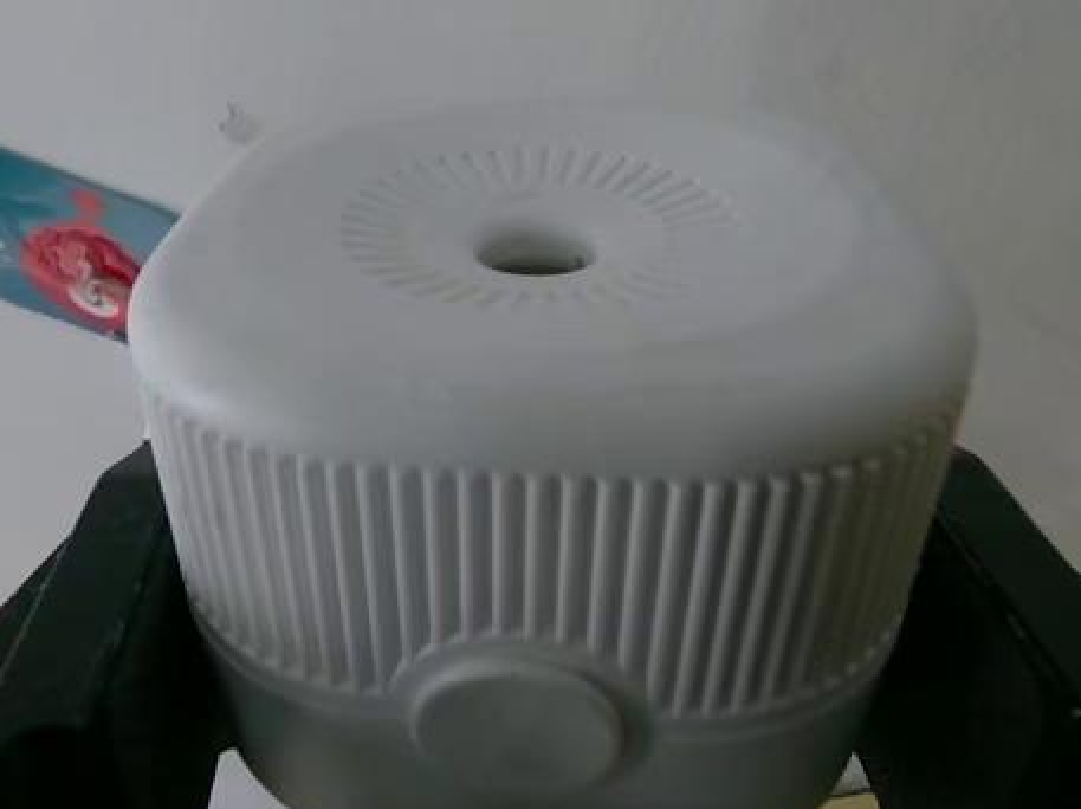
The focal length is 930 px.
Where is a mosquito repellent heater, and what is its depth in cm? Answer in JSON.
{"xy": [545, 460], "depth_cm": 5.4}
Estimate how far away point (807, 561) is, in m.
0.06
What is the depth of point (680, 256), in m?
0.07
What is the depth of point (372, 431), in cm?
5.4
